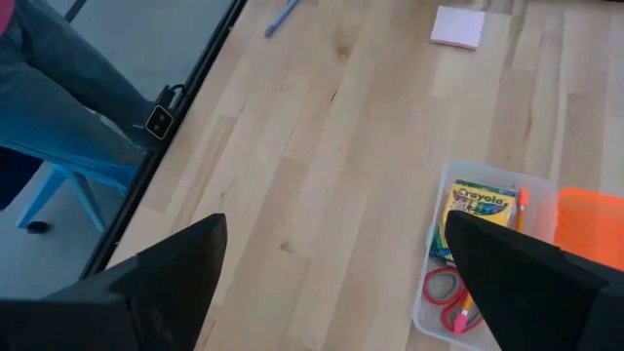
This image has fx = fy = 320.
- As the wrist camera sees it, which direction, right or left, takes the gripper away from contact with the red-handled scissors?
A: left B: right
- A: left
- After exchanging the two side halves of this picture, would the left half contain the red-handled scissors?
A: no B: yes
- B: yes
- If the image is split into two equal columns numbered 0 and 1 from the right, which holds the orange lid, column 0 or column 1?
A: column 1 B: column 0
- B: column 0
